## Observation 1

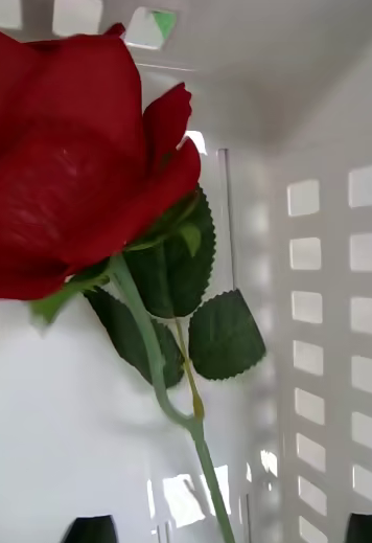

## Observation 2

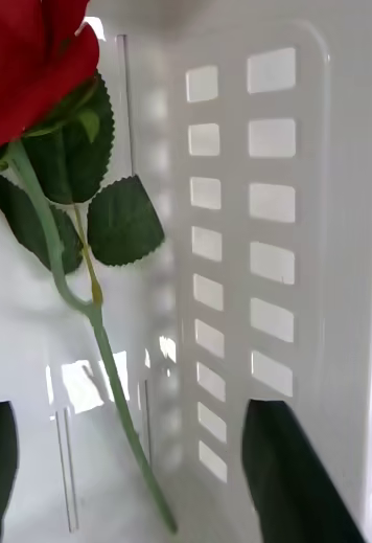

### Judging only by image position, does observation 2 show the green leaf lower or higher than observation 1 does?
Higher

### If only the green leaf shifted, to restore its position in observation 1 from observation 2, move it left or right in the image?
Right

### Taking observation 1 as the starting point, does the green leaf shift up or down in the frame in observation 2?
Up

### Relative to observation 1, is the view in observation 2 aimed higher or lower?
Lower

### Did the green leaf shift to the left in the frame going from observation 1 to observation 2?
Yes

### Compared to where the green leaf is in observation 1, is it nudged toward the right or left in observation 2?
Left

